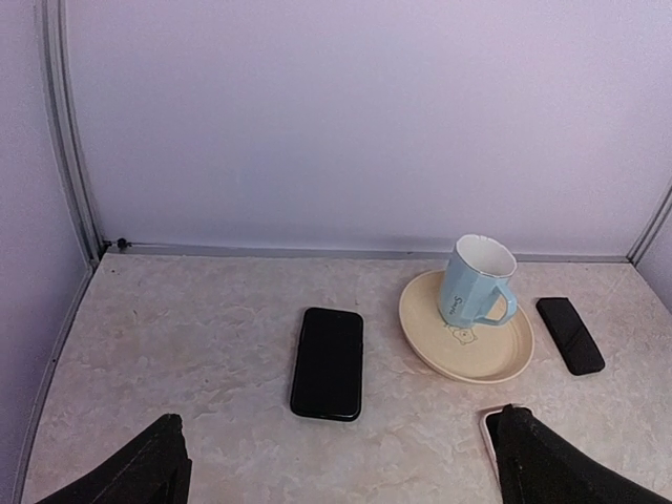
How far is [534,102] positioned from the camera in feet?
1.589

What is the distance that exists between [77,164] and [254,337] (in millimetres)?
356

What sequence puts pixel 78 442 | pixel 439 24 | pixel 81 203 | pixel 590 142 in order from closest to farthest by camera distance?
pixel 78 442 < pixel 439 24 < pixel 81 203 < pixel 590 142

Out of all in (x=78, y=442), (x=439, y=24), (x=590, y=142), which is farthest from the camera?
(x=590, y=142)

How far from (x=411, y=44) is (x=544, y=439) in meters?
0.469

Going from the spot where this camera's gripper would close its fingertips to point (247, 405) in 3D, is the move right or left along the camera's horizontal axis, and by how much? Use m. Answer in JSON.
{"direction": "left", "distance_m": 0.098}

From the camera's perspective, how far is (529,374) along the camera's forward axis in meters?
0.441

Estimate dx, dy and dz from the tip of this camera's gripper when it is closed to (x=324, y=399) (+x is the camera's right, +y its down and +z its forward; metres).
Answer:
(-0.014, 0.105, 0.279)

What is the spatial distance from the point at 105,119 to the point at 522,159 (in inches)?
25.08

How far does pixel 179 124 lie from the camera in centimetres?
44.4

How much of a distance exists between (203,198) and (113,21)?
28.8 cm

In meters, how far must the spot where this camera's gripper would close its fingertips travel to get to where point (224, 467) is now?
0.289

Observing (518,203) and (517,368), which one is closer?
(517,368)

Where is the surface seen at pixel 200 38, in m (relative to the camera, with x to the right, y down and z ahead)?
(-0.167, -0.260, 0.378)

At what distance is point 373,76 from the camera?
442mm

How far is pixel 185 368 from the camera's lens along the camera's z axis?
388 mm

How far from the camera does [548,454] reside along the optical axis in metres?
0.065

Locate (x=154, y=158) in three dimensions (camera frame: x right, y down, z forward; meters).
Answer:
(-0.257, -0.133, 0.469)

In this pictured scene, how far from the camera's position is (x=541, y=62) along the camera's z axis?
44.3cm

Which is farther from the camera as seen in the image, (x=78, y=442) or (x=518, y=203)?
(x=518, y=203)

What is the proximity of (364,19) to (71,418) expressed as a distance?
22.63 inches

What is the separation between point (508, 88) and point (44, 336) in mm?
735

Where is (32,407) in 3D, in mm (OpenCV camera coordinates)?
(-354, 180, 300)

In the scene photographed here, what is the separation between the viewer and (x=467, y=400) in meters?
0.404

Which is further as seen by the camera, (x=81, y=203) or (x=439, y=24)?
(x=81, y=203)

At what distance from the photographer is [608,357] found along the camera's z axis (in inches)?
18.70

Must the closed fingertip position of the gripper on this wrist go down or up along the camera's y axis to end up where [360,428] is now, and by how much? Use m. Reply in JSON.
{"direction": "down", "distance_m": 0.137}
